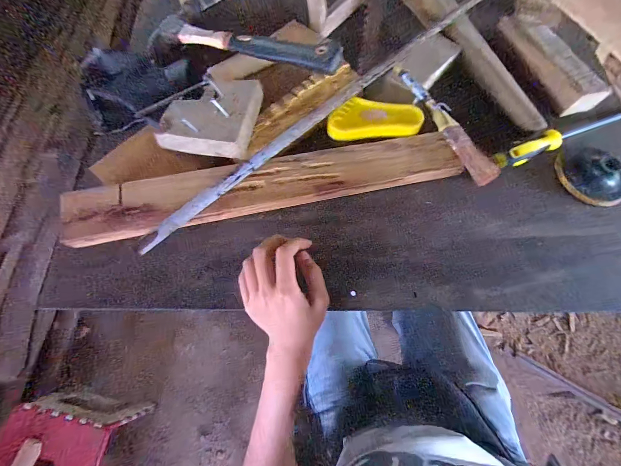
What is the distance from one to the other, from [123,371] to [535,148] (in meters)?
0.539

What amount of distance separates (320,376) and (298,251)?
0.919 feet

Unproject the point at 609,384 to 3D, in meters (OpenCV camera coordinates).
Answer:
(1.022, 0.517, 0.943)

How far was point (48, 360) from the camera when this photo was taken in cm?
18.9

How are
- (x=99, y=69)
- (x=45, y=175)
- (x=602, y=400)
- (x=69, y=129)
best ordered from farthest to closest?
(x=602, y=400), (x=99, y=69), (x=69, y=129), (x=45, y=175)

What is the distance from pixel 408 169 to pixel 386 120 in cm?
7.1

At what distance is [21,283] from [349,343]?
17.70 inches

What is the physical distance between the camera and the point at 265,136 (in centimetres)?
34.4

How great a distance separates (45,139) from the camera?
0.266 metres

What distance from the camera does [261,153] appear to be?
1.092ft

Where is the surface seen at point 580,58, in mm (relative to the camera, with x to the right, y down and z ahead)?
(404, -261, 412)

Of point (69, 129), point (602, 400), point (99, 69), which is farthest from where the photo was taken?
point (602, 400)

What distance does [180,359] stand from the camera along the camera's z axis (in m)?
0.298

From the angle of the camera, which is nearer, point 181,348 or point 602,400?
point 181,348

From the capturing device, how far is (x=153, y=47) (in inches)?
15.76

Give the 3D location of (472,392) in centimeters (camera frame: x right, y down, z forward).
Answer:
(26.5, 26.2, 45.2)

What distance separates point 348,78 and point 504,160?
0.235 meters

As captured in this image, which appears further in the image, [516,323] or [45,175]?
[516,323]

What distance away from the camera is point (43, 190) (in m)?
0.249

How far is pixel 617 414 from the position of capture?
0.905 m

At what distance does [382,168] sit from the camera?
361 mm

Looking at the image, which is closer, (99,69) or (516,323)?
(99,69)

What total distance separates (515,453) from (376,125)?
517 millimetres
